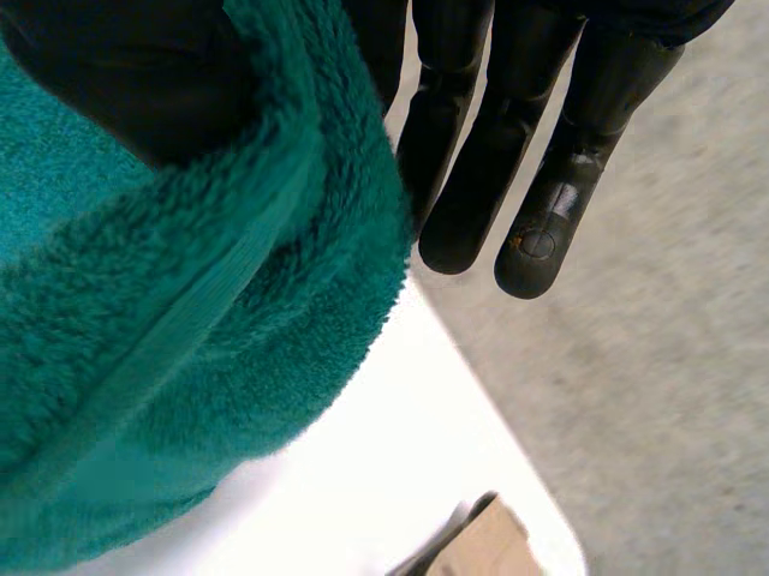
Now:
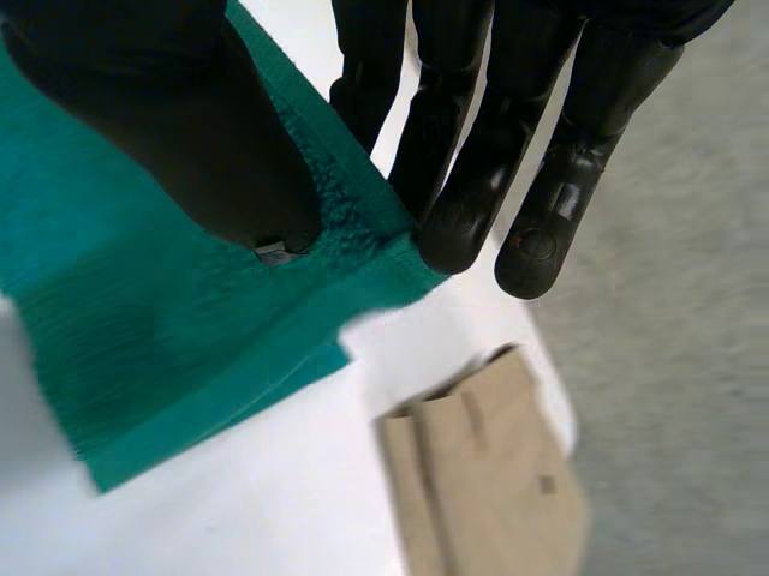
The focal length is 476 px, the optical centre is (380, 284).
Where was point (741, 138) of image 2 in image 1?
[677, 255]
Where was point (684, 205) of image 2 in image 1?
[641, 320]
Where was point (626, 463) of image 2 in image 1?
out of view
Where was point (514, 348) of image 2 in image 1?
[495, 497]
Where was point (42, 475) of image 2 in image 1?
out of view
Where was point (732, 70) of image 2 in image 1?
[652, 198]
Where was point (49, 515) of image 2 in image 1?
out of view
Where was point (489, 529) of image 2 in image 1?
out of view
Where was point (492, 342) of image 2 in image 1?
[478, 483]
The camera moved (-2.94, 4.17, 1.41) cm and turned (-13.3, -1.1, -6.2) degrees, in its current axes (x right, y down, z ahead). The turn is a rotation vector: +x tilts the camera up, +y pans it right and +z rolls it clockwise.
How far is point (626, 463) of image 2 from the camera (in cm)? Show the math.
Match in image 1: out of view, so can't triangulate
Estimated depth: about 70.8 cm
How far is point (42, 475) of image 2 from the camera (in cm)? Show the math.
Match in image 1: out of view, so can't triangulate
Estimated depth: about 21.1 cm
